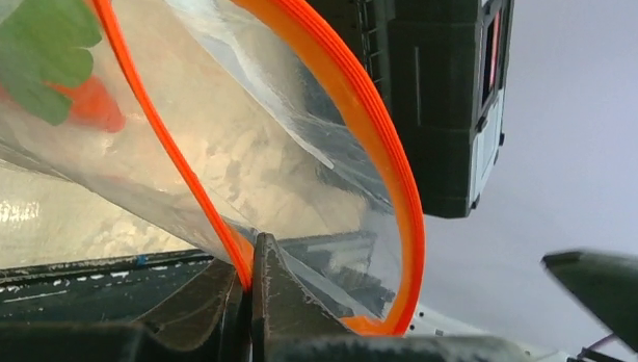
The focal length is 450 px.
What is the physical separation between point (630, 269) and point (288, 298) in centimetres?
11.0

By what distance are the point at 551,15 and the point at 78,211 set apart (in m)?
0.793

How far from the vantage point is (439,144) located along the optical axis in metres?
0.509

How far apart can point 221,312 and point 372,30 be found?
397 millimetres

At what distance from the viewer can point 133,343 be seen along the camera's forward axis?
0.033m

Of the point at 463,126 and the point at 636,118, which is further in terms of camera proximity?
the point at 636,118

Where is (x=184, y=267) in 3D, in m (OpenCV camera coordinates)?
(-0.136, 0.087, 0.443)

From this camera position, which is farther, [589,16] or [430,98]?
[589,16]

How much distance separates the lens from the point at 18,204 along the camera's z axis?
288 millimetres

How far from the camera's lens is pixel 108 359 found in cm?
3.1

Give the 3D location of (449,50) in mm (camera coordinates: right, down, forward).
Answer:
(122, -123, 429)

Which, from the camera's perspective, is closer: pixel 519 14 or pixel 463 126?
pixel 463 126

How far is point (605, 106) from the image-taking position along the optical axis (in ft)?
2.428

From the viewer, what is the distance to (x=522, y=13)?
2.629ft

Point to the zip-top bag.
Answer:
(247,152)

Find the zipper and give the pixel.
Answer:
(372, 110)

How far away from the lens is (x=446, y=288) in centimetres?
83.5

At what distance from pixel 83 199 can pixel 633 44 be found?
0.807 m

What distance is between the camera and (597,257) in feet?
0.470
